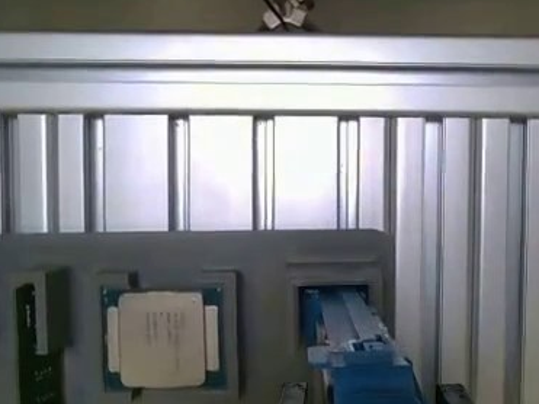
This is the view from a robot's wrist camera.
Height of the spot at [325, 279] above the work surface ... 40mm
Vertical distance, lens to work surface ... 267mm
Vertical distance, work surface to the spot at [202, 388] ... 17mm
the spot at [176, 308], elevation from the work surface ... 22mm
